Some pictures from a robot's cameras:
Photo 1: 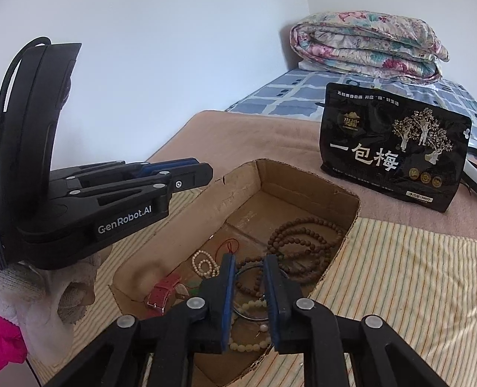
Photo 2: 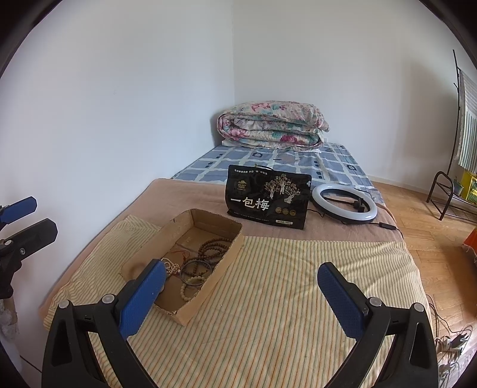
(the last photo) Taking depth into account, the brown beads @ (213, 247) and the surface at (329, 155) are 42 in apart.
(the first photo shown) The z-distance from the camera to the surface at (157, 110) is 20 in.
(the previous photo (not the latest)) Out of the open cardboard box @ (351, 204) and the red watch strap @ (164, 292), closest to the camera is the red watch strap.
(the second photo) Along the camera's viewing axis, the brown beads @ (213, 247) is 16 in out.
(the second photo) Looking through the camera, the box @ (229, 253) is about 15 in away.
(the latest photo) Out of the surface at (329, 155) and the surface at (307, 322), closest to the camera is the surface at (307, 322).
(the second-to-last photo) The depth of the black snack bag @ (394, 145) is 11 in.
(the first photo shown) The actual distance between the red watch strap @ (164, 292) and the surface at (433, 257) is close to 13 in.
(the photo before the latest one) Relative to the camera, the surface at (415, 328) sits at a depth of 6 in.
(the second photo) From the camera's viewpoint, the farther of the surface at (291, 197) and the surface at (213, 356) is the surface at (291, 197).
